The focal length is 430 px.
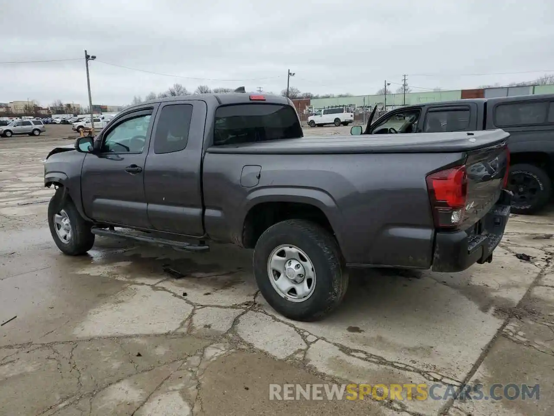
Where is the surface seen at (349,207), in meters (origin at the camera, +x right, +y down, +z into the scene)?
(0.52, 0.00, 3.11)

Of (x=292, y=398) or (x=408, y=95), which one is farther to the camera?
(x=408, y=95)

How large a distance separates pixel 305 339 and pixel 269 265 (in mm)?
683

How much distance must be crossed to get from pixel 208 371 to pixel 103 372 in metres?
0.73

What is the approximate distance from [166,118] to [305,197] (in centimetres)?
195

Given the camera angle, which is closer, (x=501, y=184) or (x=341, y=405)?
(x=341, y=405)

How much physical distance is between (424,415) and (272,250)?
5.43 feet

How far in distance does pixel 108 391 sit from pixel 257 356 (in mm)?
999

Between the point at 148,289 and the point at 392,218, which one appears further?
the point at 148,289

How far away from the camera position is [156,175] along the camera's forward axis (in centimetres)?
433

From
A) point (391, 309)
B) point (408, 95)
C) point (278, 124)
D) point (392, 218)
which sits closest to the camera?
point (392, 218)

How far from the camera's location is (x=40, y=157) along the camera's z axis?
21172 mm

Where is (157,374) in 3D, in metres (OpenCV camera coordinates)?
(-0.81, 1.12, 2.91)

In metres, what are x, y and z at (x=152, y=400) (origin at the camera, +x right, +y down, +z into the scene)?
(-0.77, 1.18, 2.64)

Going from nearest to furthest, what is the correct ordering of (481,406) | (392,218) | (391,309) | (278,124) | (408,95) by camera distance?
(481,406)
(392,218)
(391,309)
(278,124)
(408,95)

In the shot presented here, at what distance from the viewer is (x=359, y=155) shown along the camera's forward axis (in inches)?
121

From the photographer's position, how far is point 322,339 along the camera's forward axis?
10.8 feet

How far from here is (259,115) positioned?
467 cm

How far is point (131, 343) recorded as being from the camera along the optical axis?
10.9 ft

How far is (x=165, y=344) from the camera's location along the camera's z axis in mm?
3285

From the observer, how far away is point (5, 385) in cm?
284

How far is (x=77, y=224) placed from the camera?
5.42 meters

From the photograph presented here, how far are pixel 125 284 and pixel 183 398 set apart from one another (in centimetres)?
222
